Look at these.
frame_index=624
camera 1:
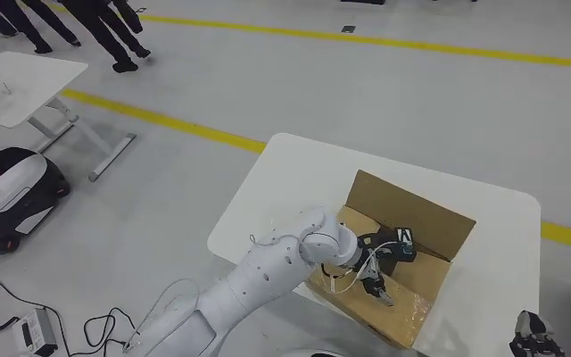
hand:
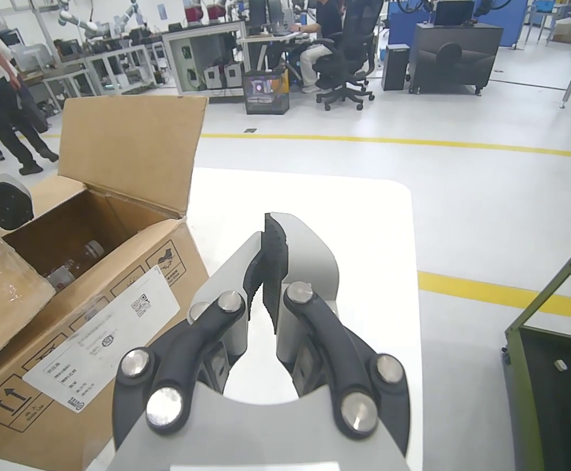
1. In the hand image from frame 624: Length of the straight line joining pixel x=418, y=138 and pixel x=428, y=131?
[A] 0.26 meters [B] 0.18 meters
B
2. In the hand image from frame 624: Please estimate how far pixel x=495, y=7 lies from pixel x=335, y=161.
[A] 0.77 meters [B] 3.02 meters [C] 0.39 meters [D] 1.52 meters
B
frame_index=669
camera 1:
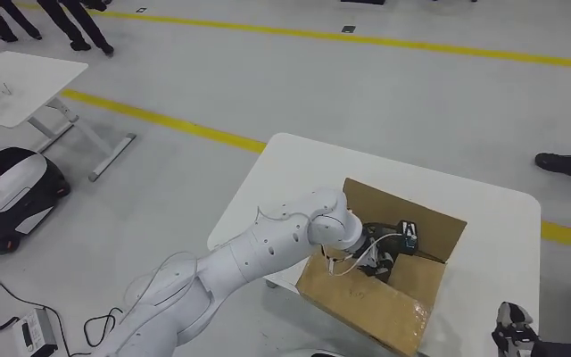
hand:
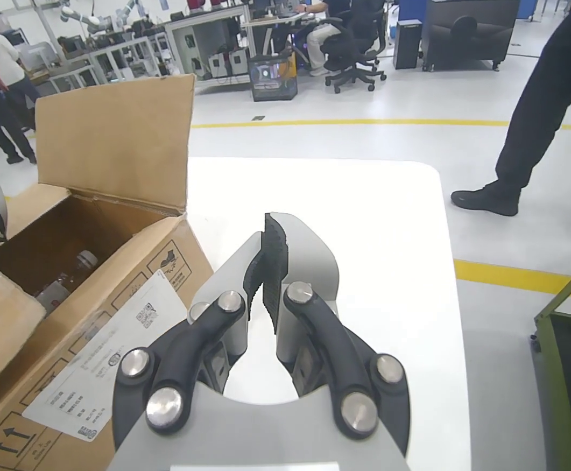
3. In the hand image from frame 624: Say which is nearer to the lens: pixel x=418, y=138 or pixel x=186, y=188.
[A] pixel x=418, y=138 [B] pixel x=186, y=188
B
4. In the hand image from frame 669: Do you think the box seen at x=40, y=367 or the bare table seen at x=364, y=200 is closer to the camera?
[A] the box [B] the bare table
A
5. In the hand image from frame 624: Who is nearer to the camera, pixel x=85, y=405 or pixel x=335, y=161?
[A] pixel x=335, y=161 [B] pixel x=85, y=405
B
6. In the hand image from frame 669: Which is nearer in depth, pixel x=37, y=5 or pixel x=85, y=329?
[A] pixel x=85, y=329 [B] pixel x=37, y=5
A
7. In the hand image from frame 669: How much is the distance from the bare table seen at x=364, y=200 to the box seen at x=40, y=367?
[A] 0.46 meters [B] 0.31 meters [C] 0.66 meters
A
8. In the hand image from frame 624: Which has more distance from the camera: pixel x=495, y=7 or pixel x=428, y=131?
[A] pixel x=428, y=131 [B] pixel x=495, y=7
B
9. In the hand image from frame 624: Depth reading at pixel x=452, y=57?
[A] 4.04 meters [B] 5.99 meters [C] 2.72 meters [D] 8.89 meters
C
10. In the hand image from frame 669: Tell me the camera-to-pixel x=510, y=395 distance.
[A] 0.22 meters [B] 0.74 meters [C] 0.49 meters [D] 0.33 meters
B
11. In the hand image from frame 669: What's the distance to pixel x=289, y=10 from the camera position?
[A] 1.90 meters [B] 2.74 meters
B
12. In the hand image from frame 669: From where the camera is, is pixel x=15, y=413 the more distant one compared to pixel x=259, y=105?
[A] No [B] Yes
A
